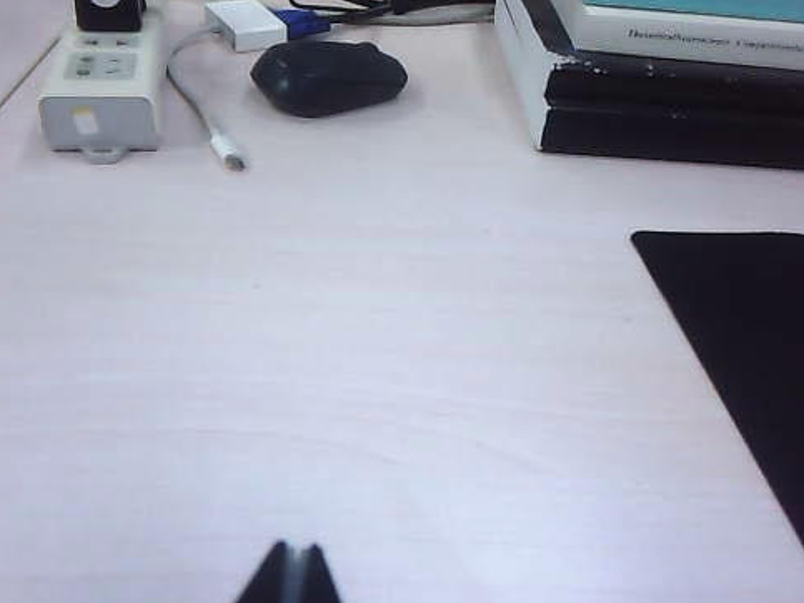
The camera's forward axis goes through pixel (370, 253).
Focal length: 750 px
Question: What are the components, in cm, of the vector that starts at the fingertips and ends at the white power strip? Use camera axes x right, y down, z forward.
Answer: -12.6, -12.3, 28.9

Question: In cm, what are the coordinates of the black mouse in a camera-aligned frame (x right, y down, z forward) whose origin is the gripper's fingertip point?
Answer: -1.6, -14.0, 34.5

